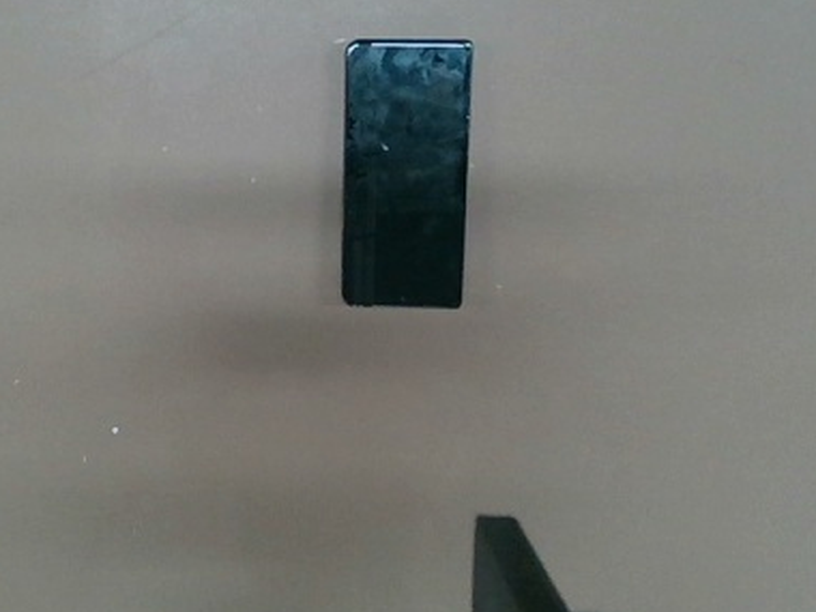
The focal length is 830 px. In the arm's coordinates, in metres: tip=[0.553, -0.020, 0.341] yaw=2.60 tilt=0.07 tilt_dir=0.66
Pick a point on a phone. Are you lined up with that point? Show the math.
Phone: pixel (406, 86)
Spot straight below the gripper: (281, 228)
Offset right in the picture ≈ 0.074 m
Offset up in the picture ≈ 0.083 m
Picture right, in the arm's axes = (cos(yaw), sin(yaw)) = (cos(2.60), sin(2.60)) = (-0.857, 0.516)
Picture up, in the arm's axes = (-sin(yaw), cos(yaw)) = (-0.516, -0.857)
Move = offset right * picture right + offset up * picture up = 0.074 * (-0.857, 0.516) + 0.083 * (-0.516, -0.857) = (-0.106, -0.033) m
Target = tip + move = (0.553, -0.020) + (-0.106, -0.033) = (0.447, -0.053) m
Length of the move = sqrt((-0.106)^2 + (-0.033)^2) = 0.111 m
Lined up (within 0.02 m)? 0.111 >= 0.02, so no
